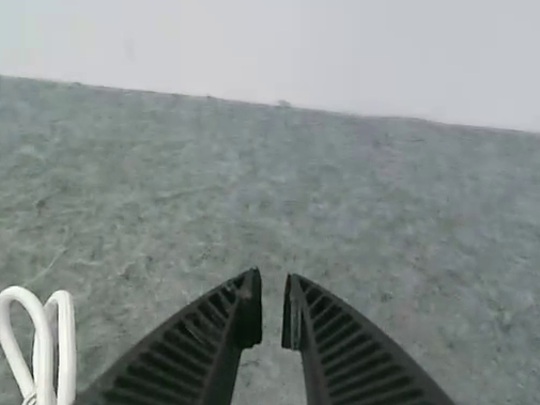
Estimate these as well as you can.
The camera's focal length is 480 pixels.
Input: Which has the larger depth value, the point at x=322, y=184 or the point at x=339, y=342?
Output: Farther: the point at x=322, y=184
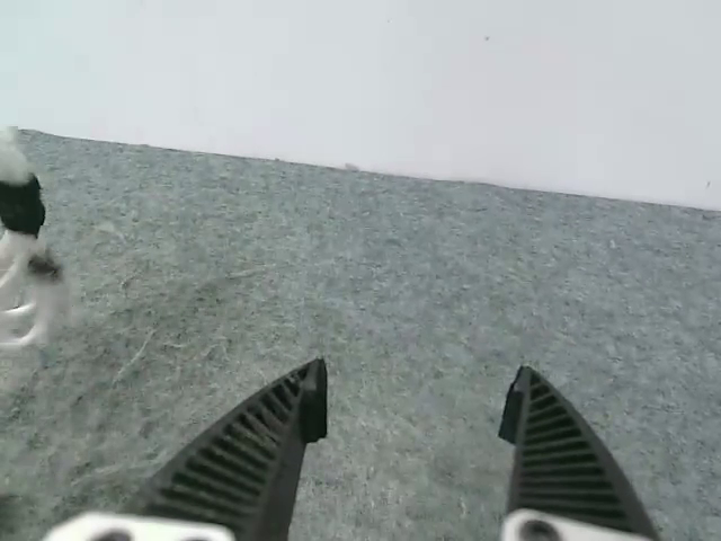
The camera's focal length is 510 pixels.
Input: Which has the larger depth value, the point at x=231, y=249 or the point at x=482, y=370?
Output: Farther: the point at x=231, y=249
